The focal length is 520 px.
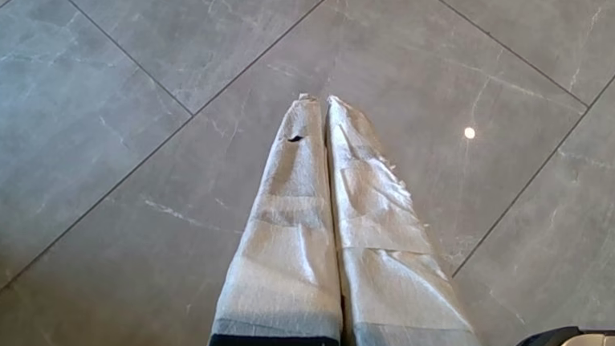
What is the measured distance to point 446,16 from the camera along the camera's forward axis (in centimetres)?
84.5

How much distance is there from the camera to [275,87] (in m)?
0.788

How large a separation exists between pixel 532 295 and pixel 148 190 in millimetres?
535

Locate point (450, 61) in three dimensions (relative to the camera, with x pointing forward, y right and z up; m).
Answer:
(0.818, 0.220, 0.174)

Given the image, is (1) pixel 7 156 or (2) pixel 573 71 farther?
(2) pixel 573 71

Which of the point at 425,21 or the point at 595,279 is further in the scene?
the point at 425,21

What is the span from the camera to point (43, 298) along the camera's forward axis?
672 millimetres

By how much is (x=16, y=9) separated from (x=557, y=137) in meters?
0.871

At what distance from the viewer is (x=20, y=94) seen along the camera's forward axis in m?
0.761

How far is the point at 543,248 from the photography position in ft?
2.404

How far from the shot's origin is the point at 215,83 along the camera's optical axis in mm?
785

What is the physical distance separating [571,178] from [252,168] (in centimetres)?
45.4

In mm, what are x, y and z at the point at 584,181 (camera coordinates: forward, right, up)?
(767, 391, -10)

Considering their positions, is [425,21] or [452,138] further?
[425,21]

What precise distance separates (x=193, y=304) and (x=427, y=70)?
19.17 inches

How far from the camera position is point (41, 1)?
0.816m

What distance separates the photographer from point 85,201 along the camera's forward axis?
28.16 inches

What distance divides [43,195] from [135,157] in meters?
0.137

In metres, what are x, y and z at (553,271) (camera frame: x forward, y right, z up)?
(0.723, 0.324, -0.130)

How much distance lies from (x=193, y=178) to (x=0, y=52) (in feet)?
1.253

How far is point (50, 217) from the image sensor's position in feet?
2.313
